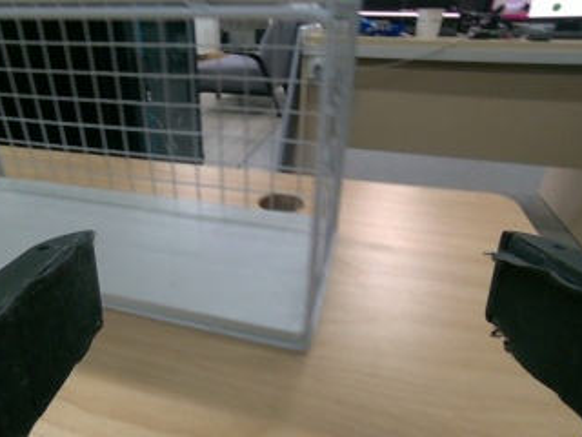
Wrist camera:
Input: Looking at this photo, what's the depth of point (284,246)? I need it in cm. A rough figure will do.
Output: The distance between the lens and point (284,246) is 34 cm.
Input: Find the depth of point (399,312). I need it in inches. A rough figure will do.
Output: Seen from the camera, point (399,312) lies at a depth of 12 in.
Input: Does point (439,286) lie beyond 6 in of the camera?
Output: Yep
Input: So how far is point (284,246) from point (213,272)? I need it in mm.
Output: Point (213,272) lies at a distance from point (284,246) of about 68 mm.
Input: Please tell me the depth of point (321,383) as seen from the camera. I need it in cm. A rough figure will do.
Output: Relative to the camera, point (321,383) sits at a depth of 23 cm.
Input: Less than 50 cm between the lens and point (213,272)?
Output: Yep
